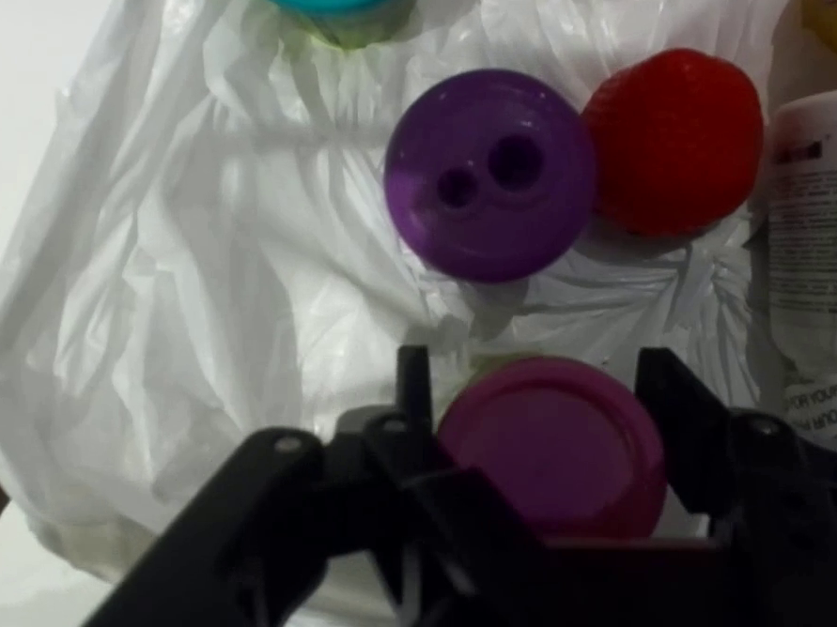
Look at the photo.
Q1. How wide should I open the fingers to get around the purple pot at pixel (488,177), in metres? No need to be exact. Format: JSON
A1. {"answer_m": 0.04}

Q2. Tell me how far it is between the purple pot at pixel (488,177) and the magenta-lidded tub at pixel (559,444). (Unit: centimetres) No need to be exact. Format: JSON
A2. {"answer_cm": 6}

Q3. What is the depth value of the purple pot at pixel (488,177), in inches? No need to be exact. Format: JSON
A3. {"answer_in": 6}

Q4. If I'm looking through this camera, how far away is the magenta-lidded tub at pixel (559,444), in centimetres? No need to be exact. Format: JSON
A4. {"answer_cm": 14}

